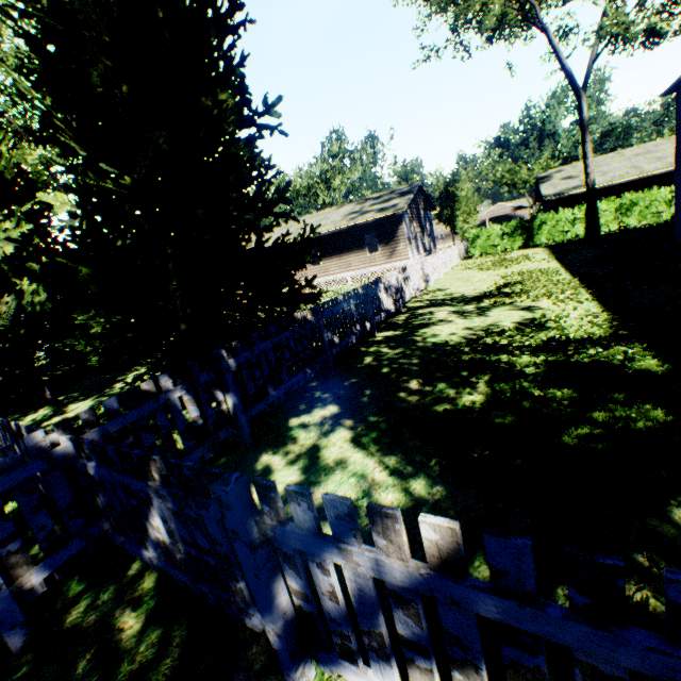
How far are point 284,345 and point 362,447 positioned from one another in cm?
243

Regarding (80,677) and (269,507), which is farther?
(80,677)

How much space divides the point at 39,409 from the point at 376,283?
10.5 meters

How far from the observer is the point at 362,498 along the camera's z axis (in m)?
3.32

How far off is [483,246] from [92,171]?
23.2 meters

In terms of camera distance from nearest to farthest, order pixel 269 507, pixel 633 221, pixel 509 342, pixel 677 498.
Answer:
1. pixel 269 507
2. pixel 677 498
3. pixel 509 342
4. pixel 633 221

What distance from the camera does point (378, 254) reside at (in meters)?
25.4

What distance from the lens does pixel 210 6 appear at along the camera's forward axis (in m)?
6.34

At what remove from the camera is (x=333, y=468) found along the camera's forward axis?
390 cm

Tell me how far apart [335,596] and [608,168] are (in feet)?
111

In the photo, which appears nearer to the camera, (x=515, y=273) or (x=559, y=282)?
(x=559, y=282)

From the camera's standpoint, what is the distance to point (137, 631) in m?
2.51

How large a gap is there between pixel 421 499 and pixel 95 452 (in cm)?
281

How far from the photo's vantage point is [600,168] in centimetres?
2562

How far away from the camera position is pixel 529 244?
74.1 feet

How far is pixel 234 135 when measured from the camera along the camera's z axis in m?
6.47

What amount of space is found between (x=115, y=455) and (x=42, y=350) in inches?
387

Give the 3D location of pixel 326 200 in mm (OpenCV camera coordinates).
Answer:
(-2221, -21638, 52656)

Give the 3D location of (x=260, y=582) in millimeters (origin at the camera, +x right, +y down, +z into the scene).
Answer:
(-409, 1231, 1731)

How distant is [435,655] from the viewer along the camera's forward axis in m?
1.95

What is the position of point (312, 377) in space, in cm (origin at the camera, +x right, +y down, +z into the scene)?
(-60, 77, 719)

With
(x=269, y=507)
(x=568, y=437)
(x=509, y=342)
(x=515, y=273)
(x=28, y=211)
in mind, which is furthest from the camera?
(x=515, y=273)

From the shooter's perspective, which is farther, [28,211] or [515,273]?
[515,273]
